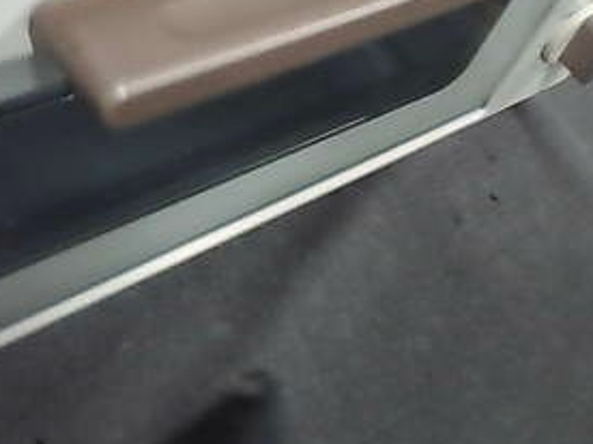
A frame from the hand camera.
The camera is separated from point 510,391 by 40 cm.
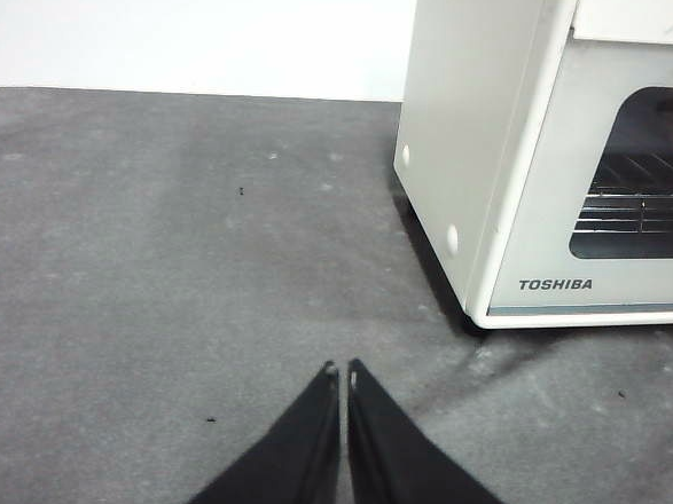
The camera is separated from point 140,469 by 23 cm.
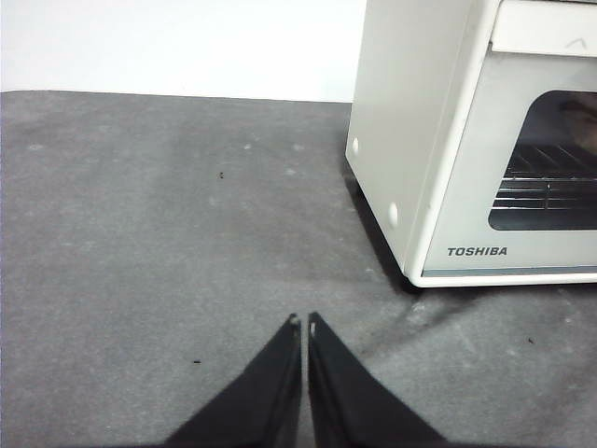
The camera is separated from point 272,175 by 47 cm.
